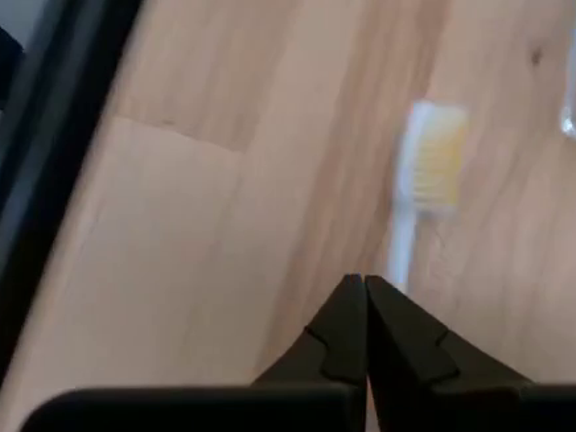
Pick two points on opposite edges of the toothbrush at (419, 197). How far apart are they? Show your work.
True size ≈ 1.7 cm
Edges: (394, 193), (456, 203)
Size in the image = √((456 − 394)² + (203 − 193)²) = 63 px
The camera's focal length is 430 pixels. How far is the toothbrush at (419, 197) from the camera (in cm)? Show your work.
Distance = focal length × true size / size in the image = 430 × 1.7 / 63 = 11.6 cm
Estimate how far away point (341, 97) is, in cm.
12.6
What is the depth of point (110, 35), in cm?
13.1
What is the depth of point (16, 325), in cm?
12.5
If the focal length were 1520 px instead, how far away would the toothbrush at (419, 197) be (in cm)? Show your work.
Distance = focal length × true size / size in the image = 1520 × 1.7 / 63 = 41.0 cm
